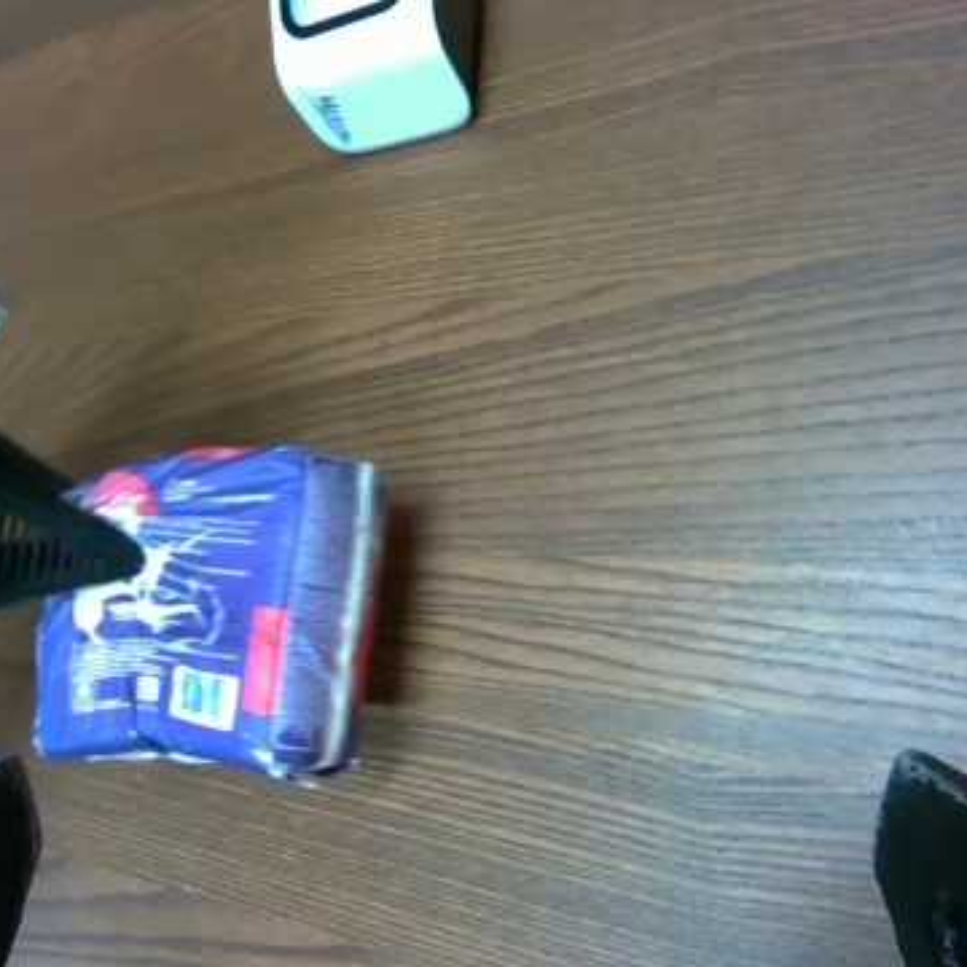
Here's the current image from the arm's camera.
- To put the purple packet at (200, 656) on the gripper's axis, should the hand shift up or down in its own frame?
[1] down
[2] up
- 1
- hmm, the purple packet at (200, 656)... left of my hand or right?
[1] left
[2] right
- 1
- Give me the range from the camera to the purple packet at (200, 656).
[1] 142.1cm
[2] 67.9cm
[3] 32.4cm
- 3
